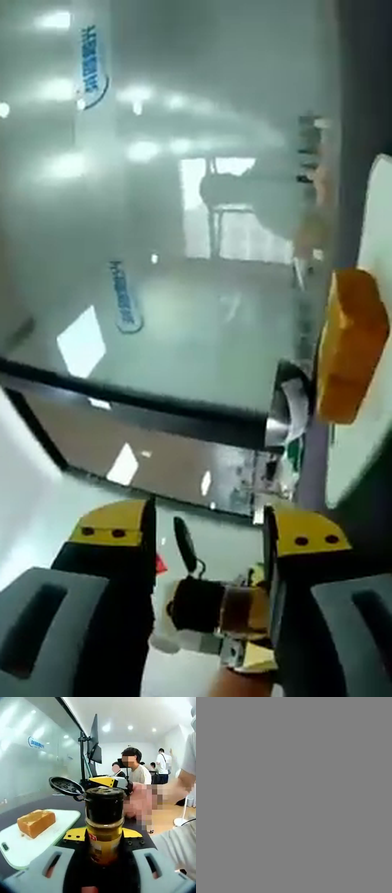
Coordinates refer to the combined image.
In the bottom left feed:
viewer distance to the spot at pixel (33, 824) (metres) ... 0.15
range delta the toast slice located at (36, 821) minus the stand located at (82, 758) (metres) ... -0.74
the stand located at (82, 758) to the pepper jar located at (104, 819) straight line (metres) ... 0.95
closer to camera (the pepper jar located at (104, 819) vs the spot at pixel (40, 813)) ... pepper jar located at (104, 819)
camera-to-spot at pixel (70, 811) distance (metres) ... 0.32
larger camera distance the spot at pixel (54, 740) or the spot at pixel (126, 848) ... spot at pixel (54, 740)
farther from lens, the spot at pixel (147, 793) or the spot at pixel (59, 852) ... spot at pixel (147, 793)
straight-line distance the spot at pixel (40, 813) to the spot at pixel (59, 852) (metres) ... 0.21
